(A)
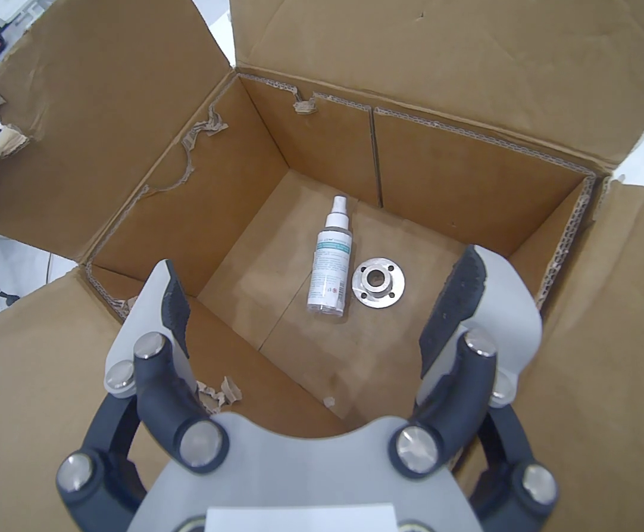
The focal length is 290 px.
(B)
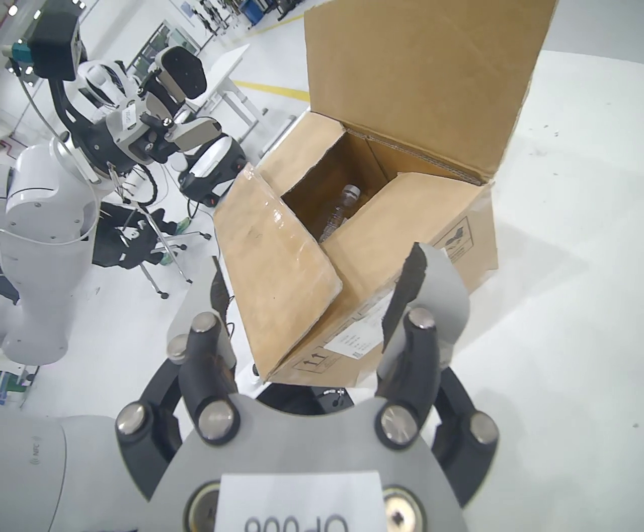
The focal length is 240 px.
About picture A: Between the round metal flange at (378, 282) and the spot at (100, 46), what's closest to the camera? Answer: The spot at (100, 46) is in front.
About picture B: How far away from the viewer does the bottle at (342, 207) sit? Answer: 15.7 inches.
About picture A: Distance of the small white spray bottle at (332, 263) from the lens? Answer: Maybe 12.0 inches.
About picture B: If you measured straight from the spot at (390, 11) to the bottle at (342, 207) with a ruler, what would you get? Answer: roughly 9.6 inches
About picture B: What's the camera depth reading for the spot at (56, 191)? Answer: About 10.2 inches from the camera.
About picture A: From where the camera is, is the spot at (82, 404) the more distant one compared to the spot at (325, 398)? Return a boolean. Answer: false
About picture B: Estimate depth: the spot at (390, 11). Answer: The camera is 7.6 inches from the spot at (390, 11).
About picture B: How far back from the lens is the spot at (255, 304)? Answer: Roughly 10.0 inches.
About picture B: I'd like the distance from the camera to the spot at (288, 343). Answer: 8.1 inches or so.
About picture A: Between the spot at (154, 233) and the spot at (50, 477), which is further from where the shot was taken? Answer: Probably the spot at (154, 233).
